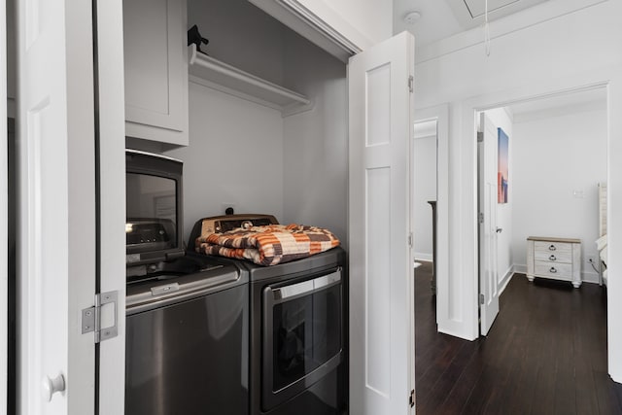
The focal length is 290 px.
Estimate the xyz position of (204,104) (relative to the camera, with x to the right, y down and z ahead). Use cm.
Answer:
(-66, -64, 176)

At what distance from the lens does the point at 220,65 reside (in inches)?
60.2

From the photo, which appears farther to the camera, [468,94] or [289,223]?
[468,94]

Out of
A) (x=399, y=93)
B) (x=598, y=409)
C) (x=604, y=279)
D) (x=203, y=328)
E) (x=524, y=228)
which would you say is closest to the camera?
(x=203, y=328)

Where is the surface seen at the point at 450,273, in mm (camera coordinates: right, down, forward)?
(1311, 621, 2682)

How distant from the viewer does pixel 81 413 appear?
614 mm

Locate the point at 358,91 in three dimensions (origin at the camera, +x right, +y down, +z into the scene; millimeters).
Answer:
(258, -632, 1560)

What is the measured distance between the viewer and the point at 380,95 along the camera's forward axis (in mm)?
1472

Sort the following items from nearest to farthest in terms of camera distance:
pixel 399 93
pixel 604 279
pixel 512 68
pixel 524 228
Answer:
pixel 399 93, pixel 512 68, pixel 604 279, pixel 524 228

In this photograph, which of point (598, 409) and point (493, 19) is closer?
point (598, 409)

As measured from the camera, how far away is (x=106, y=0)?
0.65m

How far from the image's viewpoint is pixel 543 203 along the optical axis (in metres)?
4.69

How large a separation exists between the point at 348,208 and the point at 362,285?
43cm

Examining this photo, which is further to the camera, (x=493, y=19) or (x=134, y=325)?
(x=493, y=19)

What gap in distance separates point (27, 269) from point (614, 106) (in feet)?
10.4

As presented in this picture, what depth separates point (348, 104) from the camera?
5.41 ft

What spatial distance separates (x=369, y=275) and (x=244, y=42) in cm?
179

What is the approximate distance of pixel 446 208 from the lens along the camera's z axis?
8.86 ft

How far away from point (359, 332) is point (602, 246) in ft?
13.5

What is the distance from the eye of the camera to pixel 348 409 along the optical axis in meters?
1.65

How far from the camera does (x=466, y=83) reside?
260 centimetres

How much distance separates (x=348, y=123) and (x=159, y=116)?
0.98 m

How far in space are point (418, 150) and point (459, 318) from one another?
162 inches
